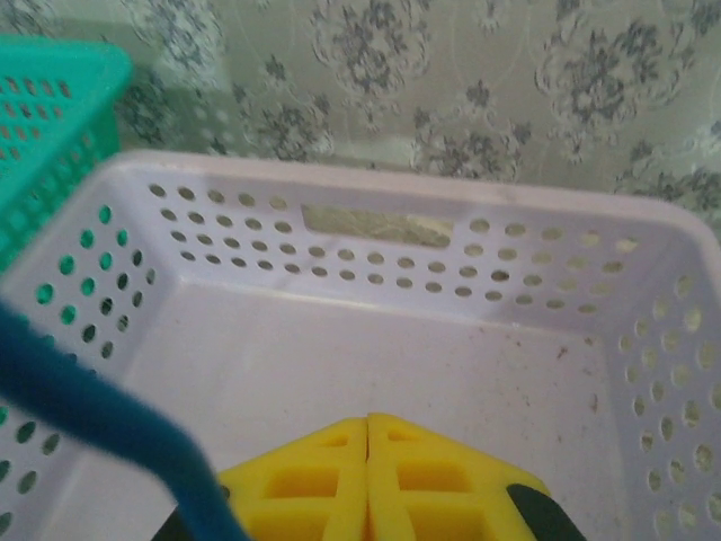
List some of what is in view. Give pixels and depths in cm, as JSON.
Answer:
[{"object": "lilac basket", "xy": [451, 225], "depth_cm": 18.9}]

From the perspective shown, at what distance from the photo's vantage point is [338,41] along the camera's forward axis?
0.229 metres

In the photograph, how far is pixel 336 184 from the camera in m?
0.184

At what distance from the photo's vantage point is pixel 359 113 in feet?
0.848

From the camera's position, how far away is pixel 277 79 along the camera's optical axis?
0.258 metres

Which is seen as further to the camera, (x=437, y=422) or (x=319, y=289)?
(x=319, y=289)

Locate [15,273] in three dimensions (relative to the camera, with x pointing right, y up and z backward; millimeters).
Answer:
(-126, -1, -159)

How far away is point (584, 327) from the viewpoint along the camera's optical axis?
21.7cm

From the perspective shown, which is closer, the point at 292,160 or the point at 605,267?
the point at 605,267

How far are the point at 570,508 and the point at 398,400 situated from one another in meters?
0.082

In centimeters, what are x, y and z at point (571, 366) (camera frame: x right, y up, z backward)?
(10.1, -4.6, -21.2)

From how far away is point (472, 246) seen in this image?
20.1cm

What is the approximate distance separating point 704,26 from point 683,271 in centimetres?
10.4

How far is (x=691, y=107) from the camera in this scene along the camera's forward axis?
20.3 cm

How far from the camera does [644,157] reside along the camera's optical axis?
227mm

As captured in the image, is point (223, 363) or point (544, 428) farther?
point (223, 363)

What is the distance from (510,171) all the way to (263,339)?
17.0cm

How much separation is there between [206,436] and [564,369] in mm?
171
